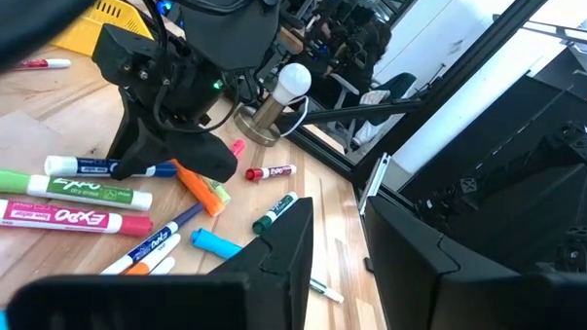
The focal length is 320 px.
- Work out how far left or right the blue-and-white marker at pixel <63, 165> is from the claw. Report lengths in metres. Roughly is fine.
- 0.23 metres left
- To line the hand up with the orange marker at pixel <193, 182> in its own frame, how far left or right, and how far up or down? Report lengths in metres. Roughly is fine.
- 0.15 metres left; 0.10 metres down
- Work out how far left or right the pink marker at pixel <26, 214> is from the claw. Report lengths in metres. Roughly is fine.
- 0.22 metres left
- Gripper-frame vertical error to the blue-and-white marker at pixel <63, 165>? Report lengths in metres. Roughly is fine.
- 0.04 metres down
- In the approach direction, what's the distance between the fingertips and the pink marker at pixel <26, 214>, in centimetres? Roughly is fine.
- 10 centimetres
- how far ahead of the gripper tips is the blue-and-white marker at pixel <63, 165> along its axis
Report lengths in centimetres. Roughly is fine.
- 16 centimetres
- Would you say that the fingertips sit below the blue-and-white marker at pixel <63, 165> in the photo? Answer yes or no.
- yes
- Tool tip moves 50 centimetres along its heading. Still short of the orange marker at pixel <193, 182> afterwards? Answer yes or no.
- no
